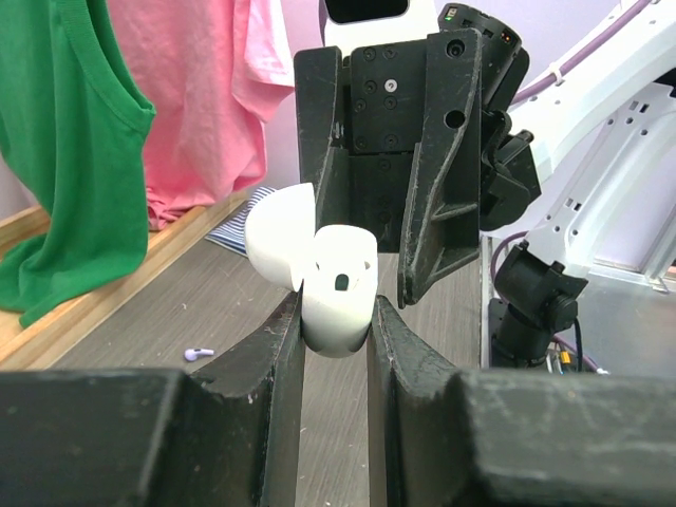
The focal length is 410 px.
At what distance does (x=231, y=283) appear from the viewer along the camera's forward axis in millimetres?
612

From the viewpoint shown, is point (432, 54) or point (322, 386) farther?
point (322, 386)

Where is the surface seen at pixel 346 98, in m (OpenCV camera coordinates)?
(0.004, -0.076, 0.201)

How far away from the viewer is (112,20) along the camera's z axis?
57.6 cm

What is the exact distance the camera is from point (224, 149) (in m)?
0.64

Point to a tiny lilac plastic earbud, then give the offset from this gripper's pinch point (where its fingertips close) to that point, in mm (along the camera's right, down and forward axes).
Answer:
(198, 354), offset (-162, 100, 335)

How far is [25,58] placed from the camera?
0.42 m

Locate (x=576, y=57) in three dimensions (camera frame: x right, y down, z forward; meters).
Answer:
(0.187, -0.155, 0.322)

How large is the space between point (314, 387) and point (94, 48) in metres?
0.41

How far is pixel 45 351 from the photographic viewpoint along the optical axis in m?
0.45

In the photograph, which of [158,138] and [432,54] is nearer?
[432,54]

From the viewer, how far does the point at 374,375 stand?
98 mm

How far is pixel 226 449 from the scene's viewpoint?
0.175 ft

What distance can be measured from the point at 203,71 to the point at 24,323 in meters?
0.40

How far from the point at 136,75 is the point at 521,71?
0.57 m

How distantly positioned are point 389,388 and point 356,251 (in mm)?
54

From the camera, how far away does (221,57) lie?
563mm

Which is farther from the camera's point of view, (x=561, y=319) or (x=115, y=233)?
(x=115, y=233)
